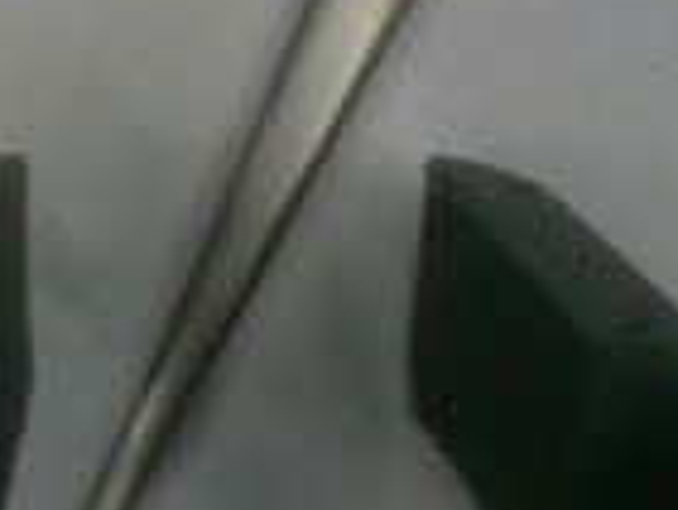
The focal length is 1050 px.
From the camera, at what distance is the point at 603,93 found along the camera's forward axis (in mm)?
119

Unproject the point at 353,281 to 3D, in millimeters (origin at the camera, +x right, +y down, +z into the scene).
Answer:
(1, 3, 120)

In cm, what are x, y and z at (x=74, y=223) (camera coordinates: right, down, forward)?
(-3.0, -0.3, 11.6)

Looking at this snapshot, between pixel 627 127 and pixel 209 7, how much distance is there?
47 mm

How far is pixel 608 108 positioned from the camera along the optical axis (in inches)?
4.69

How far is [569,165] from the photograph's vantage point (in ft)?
0.393

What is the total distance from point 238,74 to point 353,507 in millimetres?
51

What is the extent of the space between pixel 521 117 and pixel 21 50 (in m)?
0.056

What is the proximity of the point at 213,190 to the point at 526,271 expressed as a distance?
0.046 m

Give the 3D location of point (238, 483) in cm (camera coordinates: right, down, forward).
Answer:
(-1.2, 2.6, 12.3)

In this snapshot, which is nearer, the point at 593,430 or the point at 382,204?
the point at 593,430

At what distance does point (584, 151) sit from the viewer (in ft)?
0.393

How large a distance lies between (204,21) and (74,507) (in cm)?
5.8

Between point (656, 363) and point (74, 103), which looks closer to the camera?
point (656, 363)

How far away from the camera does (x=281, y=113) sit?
11.6 centimetres

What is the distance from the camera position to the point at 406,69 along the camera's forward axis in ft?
0.383

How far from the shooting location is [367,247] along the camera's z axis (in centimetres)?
11.9

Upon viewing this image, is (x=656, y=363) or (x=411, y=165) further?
(x=411, y=165)

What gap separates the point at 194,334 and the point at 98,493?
0.022 m

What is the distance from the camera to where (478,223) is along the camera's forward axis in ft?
0.284

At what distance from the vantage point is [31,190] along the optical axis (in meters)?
0.115
